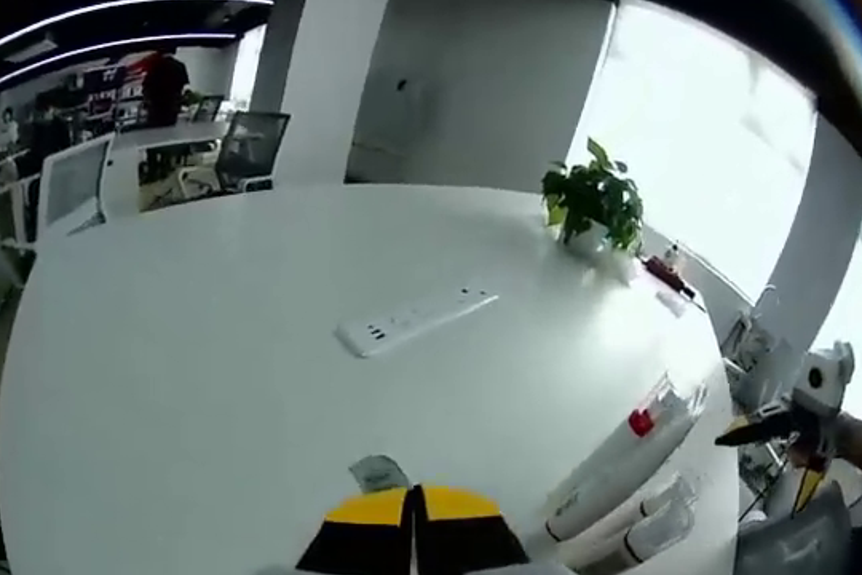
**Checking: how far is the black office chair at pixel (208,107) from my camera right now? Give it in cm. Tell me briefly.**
239.1 centimeters or so.

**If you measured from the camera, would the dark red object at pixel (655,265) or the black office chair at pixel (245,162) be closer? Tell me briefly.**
The dark red object, it seems.

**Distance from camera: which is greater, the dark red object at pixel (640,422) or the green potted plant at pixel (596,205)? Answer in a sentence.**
The green potted plant is farther.

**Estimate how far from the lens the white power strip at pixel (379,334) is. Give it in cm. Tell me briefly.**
40.3 centimeters from the camera.

